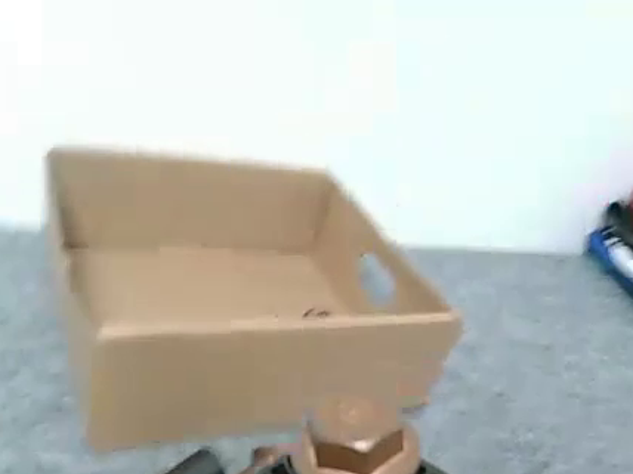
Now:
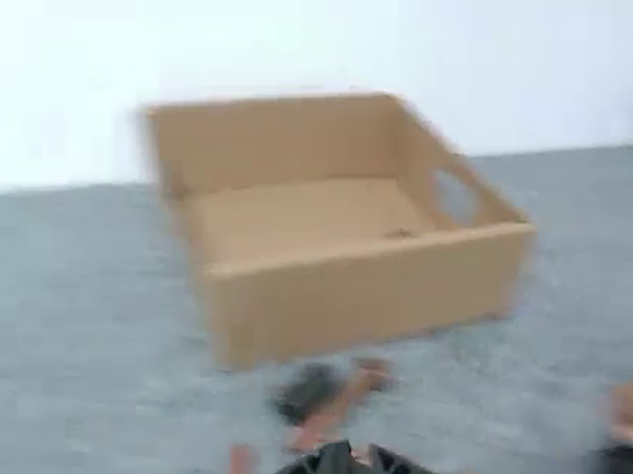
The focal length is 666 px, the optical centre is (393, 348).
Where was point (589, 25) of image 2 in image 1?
[515, 135]
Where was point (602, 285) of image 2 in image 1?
[517, 387]
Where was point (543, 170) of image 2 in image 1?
[463, 267]
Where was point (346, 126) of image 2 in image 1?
[267, 198]
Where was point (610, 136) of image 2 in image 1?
[527, 242]
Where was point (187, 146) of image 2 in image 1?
[86, 197]
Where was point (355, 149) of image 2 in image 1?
[274, 223]
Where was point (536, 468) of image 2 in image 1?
out of view
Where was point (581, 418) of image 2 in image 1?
out of view
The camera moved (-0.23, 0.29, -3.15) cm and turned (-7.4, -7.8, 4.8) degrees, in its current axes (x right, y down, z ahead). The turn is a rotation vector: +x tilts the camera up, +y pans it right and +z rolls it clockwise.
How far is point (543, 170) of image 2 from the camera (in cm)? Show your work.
Match in image 1: (463, 267)
Lens distortion: small
With the camera's turn undone = (463, 267) rotated by (7.4, 7.8, -4.8) degrees = (548, 165)
Parallax in x = 548 - 543 = 5 px, too small to triangulate
Estimated depth ~ 59.8 cm
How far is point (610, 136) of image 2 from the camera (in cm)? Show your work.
Match in image 1: (527, 242)
Lens distortion: small
With the camera's turn undone = (527, 242) rotated by (7.4, 7.8, -4.8) degrees = (617, 130)
Parallax in x = 617 - 610 = 7 px, too small to triangulate
Estimated depth ~ 65.7 cm
